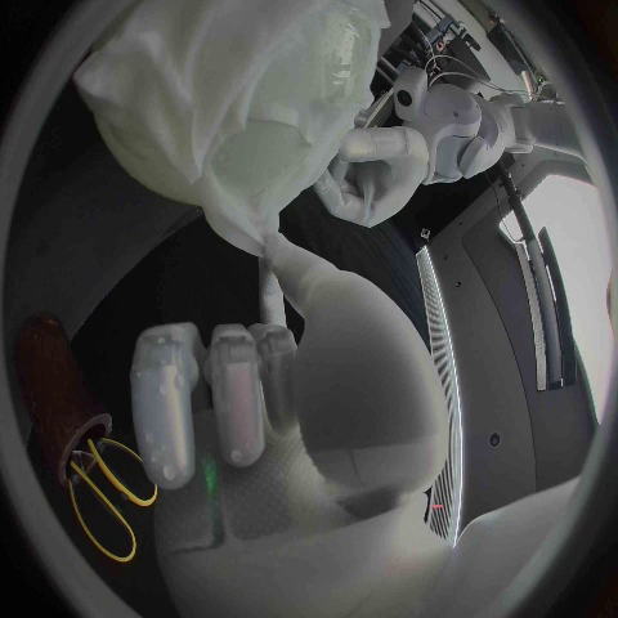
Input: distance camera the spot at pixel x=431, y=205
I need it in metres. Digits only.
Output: 1.97
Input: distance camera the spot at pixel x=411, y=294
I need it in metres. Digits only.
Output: 1.54
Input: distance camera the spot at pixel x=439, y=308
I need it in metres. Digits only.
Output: 1.56
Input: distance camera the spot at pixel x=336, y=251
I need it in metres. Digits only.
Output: 0.99
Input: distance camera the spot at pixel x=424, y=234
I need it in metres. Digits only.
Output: 2.17
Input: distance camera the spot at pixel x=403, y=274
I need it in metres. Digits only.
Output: 1.59
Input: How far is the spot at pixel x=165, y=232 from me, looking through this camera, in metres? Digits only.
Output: 0.18
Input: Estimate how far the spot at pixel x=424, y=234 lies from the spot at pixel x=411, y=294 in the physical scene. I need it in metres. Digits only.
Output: 1.25
